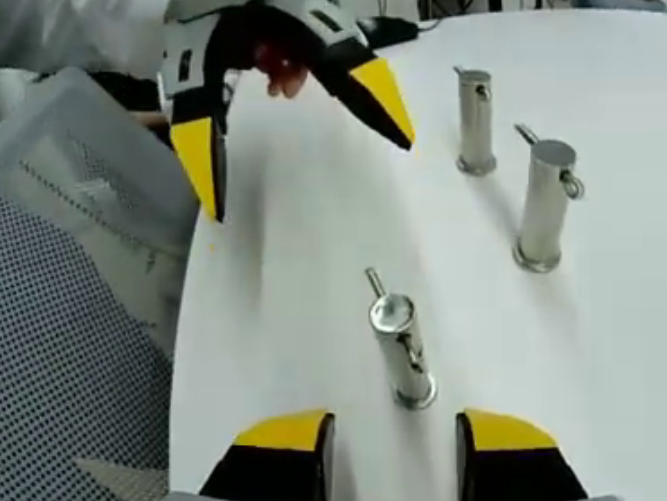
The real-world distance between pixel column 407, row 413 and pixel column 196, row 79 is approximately 183mm.
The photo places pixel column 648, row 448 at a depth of 96mm.
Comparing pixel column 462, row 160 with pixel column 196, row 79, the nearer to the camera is pixel column 196, row 79.
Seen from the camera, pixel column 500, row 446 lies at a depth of 77mm.
